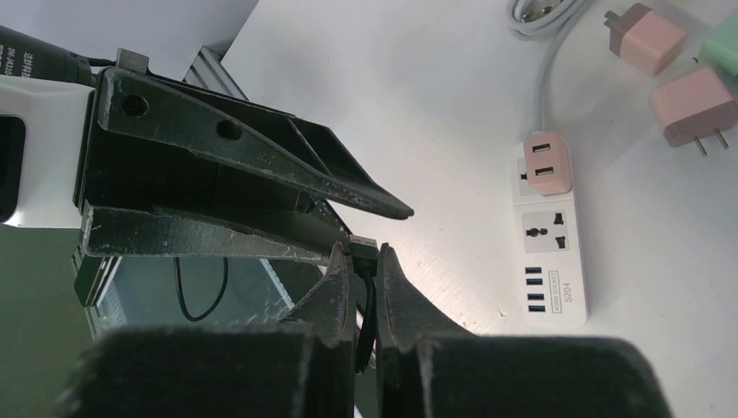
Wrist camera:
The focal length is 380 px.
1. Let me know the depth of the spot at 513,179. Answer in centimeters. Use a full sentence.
The spot at 513,179 appears at a camera distance of 33.1 cm.
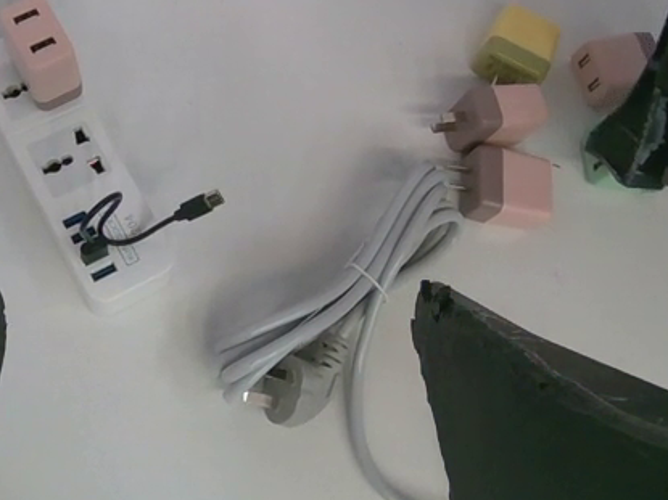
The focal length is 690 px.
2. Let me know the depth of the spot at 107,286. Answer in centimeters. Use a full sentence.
The spot at 107,286 appears at a camera distance of 33.1 cm.
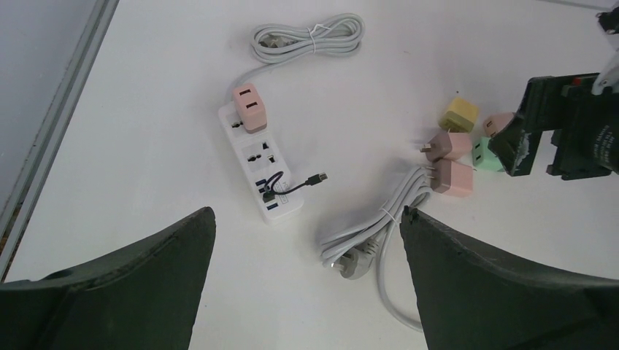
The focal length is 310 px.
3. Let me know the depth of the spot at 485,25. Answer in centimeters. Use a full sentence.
The spot at 485,25 appears at a camera distance of 54.8 cm.
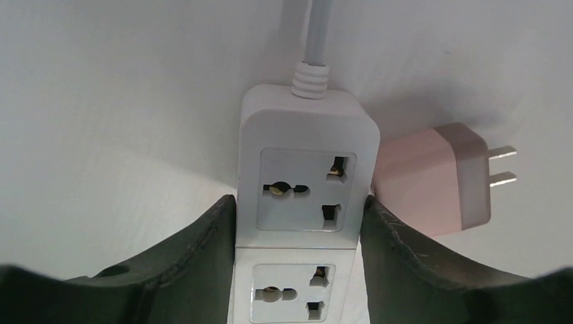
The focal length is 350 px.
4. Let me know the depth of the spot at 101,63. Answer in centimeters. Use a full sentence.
The spot at 101,63 appears at a camera distance of 13.9 cm.
